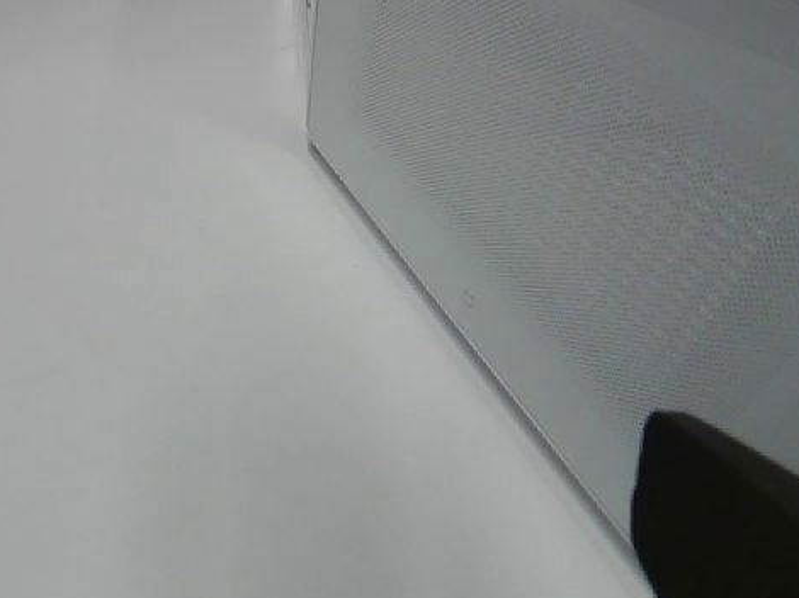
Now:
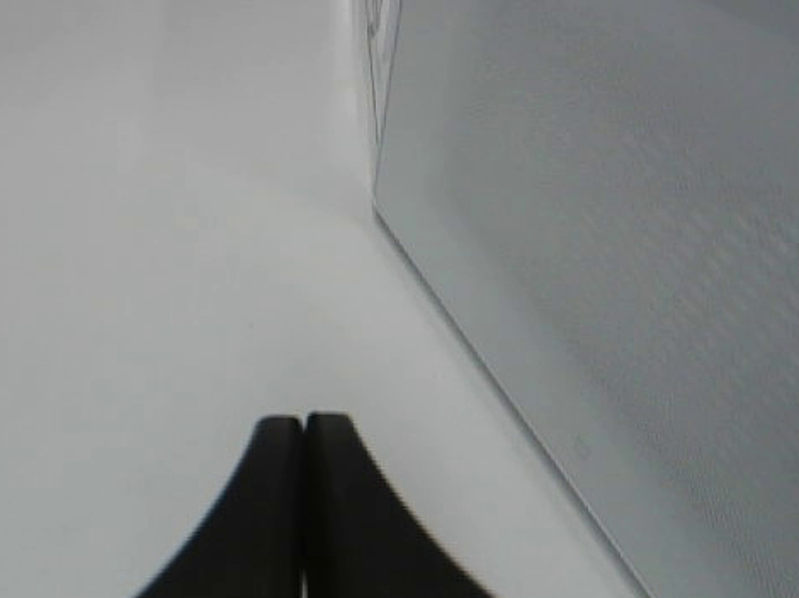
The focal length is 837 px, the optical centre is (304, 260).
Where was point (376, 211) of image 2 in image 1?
[310, 141]
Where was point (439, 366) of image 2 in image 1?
[360, 260]
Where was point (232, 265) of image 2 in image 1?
[184, 187]
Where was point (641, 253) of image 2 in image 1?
[499, 116]
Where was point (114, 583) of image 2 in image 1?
[84, 419]
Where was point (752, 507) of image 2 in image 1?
[584, 304]
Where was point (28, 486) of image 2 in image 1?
[9, 351]
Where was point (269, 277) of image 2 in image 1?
[217, 195]
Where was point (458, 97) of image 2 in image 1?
[367, 22]
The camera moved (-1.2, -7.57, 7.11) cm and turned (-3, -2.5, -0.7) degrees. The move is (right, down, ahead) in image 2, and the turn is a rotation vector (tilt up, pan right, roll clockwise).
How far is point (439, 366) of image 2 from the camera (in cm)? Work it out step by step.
Match in image 1: (360, 260)
Lens distortion: small
Without the rotation = (360, 260) rotated by (3, 2.5, 0.7) degrees = (397, 217)
Shift in y = 217 - 366 = -149 px
Pixels from centre = 217 - 260 = -43 px
Depth = (focal length * move down - pixels from centre * move ahead) / shift = (837 * (-7.57) - (-43) * 7.11) / (-149) = (-6336.09 - (-305.73)) / (-149) = -6030.36 / (-149) = 40.5 cm
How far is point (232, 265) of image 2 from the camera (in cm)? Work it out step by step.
Match in image 1: (184, 187)
Lens distortion: small
Without the rotation = (184, 187) rotated by (3, 2.5, 0.7) degrees = (222, 142)
Shift in y = 142 - 265 = -123 px
Pixels from centre = 142 - 260 = -118 px
Depth = (focal length * move down - pixels from centre * move ahead) / shift = (837 * (-7.57) - (-118) * 7.11) / (-123) = (-6336.09 - (-838.98)) / (-123) = -5497.11 / (-123) = 44.7 cm
